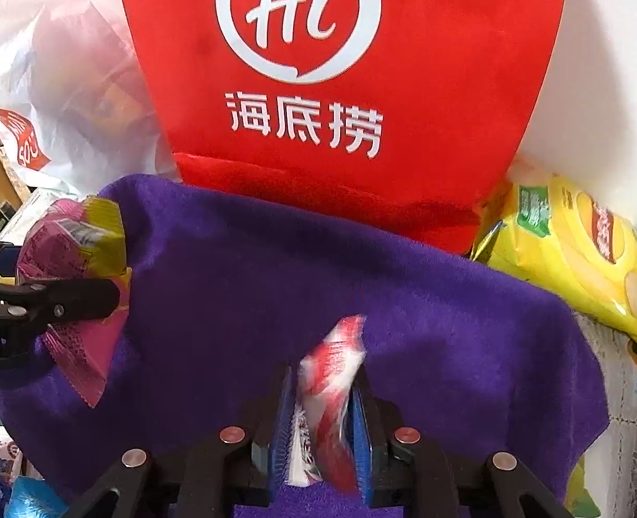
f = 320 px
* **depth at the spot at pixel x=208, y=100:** 6.7 in.
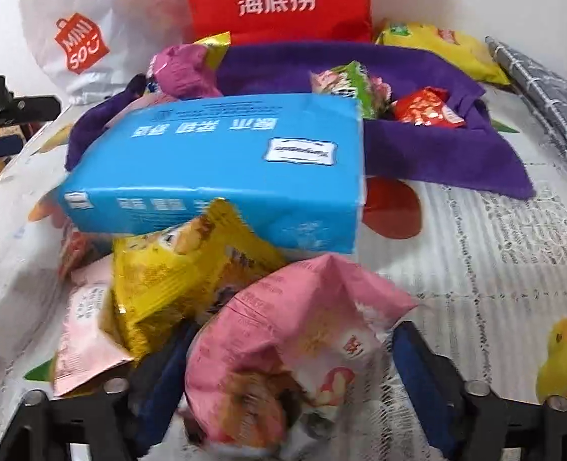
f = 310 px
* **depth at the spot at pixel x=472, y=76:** 12.0 in.
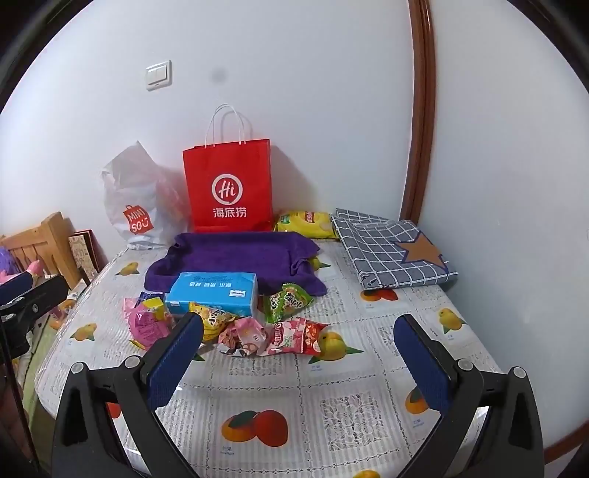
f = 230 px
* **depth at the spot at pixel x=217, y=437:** 7.7 in.
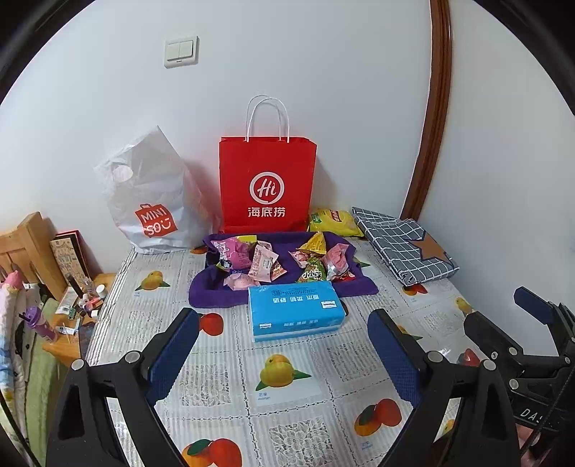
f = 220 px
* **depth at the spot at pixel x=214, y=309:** 15.8 in.
